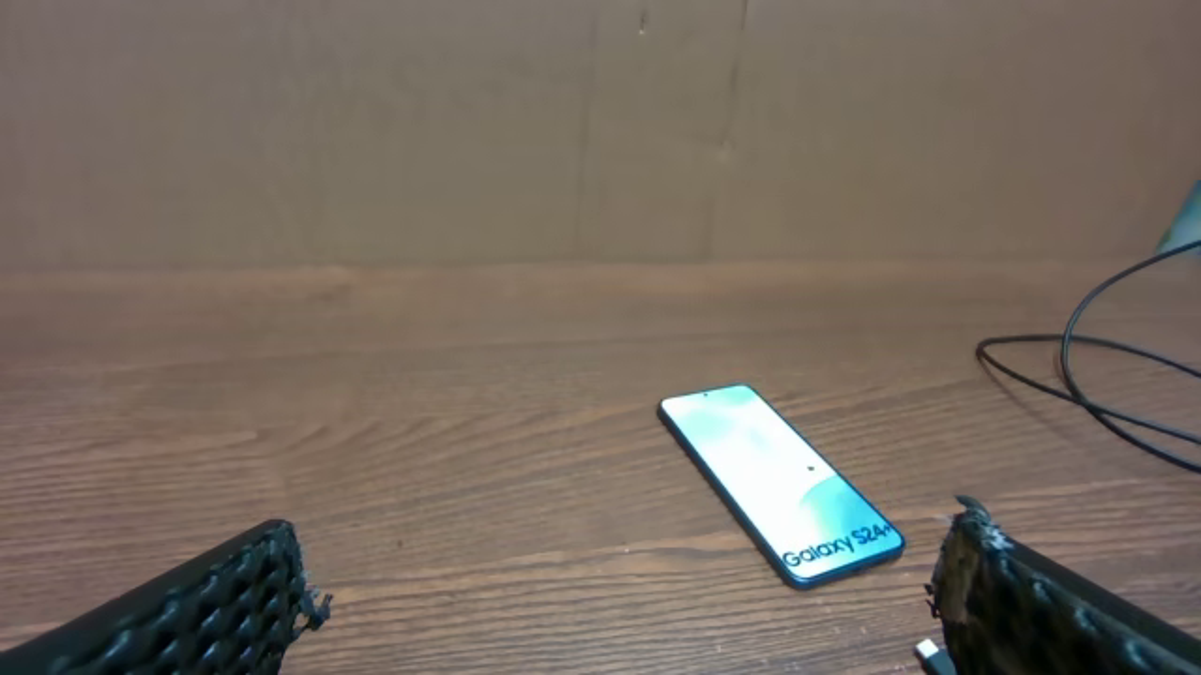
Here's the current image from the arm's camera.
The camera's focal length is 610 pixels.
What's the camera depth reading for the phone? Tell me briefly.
About 32.2 cm.
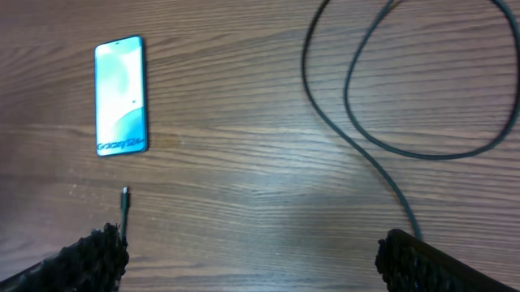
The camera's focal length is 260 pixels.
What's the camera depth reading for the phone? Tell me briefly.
About 34.2 cm.
